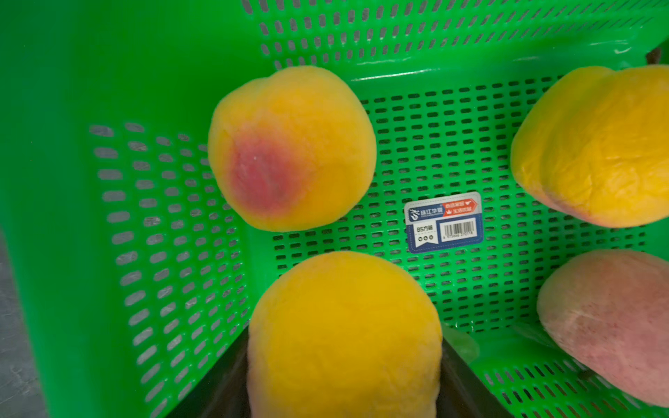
<question>Is the surface at (190, 387) less than 8.2 centimetres away from where the picture was taken?</question>
<answer>No.</answer>
<question>The surface at (600, 95) or the surface at (520, 196): which one is nearer the camera?</question>
<answer>The surface at (600, 95) is closer.</answer>
<question>Tell me the distance between the camera and the surface at (328, 258).</question>
<answer>About 8.3 centimetres from the camera.</answer>
<question>Are the camera and the surface at (585, 177) more than 5 centimetres apart?</question>
<answer>Yes.</answer>
